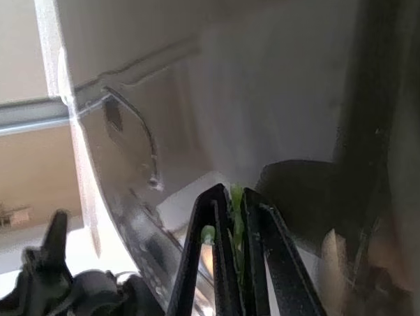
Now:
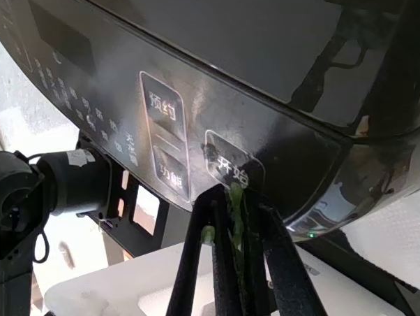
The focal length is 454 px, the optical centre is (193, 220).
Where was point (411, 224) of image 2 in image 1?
out of view
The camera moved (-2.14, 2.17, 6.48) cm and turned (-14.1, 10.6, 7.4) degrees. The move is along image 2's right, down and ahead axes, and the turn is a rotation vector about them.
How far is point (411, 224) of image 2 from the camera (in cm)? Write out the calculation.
Match in image 1: out of view, so can't triangulate
Depth by eye ≈ 31.7 cm
